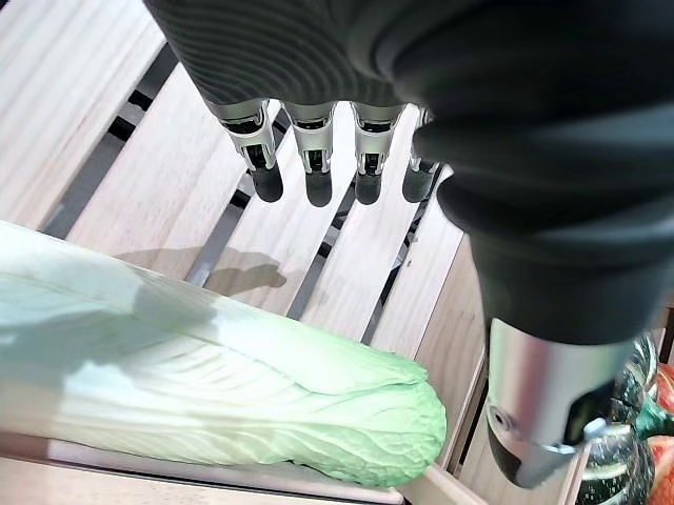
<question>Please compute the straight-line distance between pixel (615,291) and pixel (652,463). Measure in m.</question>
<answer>It comes to 0.342 metres.</answer>
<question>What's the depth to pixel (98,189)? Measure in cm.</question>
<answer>Roughly 18.9 centimetres from the viewpoint.</answer>
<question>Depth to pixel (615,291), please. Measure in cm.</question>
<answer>Close to 5.2 centimetres.</answer>
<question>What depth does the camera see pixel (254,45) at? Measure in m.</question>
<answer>Around 0.067 metres.</answer>
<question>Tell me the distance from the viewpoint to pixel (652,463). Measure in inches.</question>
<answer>Close to 10.6 inches.</answer>
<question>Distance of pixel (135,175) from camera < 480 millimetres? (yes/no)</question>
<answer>Yes.</answer>
